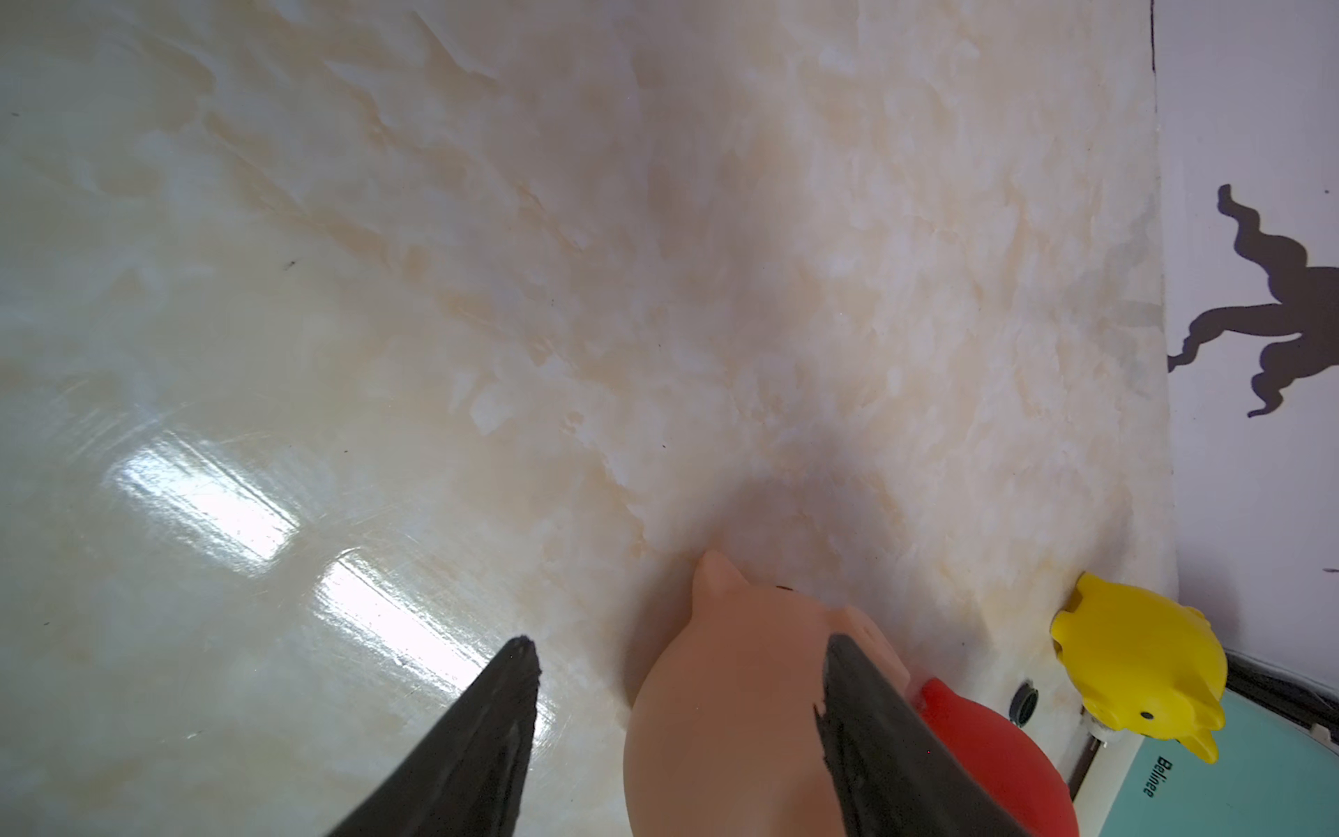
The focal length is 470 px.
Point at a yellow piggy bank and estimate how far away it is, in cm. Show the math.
Pixel: (1141, 652)
Edges: (1121, 729), (1167, 598)
Apparent size = √((1167 - 1121)² + (729 - 598)²) = 139 px
True size ≈ 11.2 cm
Depth = focal length · true size / apparent size = 470 · 11.2 / 139 = 37.9 cm
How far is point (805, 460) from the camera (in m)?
0.246
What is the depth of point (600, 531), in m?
0.196
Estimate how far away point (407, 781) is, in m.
0.061
